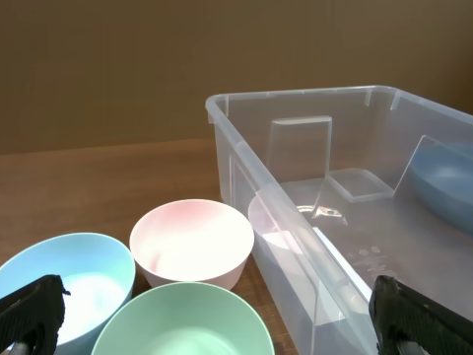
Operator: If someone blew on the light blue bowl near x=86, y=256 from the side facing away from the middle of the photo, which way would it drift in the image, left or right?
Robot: right
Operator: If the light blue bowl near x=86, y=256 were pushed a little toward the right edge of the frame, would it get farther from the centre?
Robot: no
